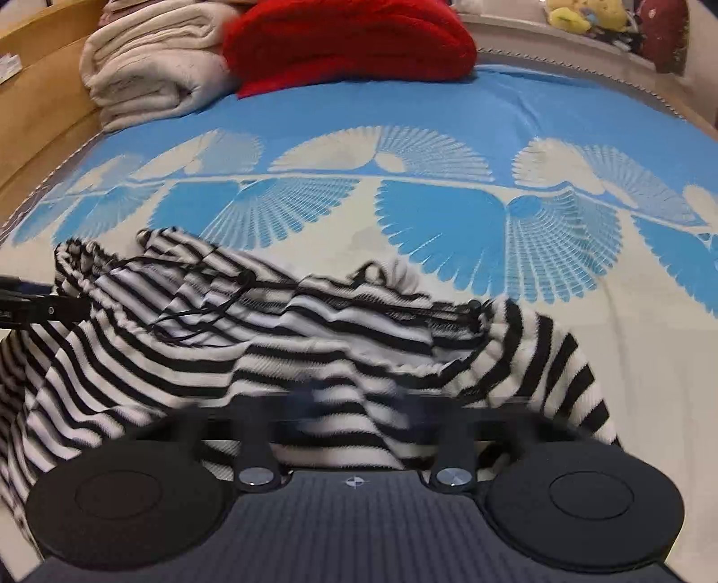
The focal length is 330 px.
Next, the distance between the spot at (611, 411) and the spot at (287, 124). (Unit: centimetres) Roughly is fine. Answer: 64
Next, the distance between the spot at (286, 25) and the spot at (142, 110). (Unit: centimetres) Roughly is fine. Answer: 57
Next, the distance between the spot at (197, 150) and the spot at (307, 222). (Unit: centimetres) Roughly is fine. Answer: 38
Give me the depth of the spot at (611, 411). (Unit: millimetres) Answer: 182
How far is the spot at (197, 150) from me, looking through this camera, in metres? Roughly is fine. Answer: 0.55
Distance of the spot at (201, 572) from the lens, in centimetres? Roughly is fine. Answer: 3
